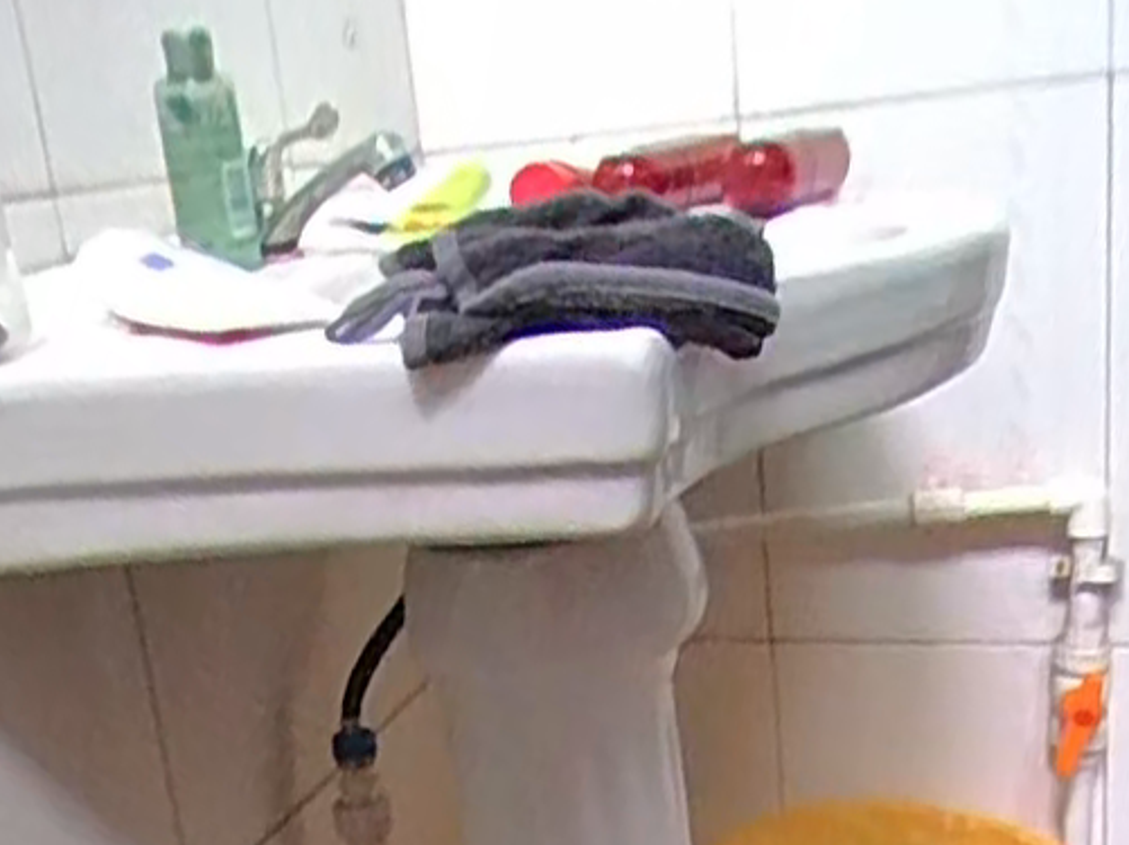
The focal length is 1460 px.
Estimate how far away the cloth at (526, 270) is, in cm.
46.4
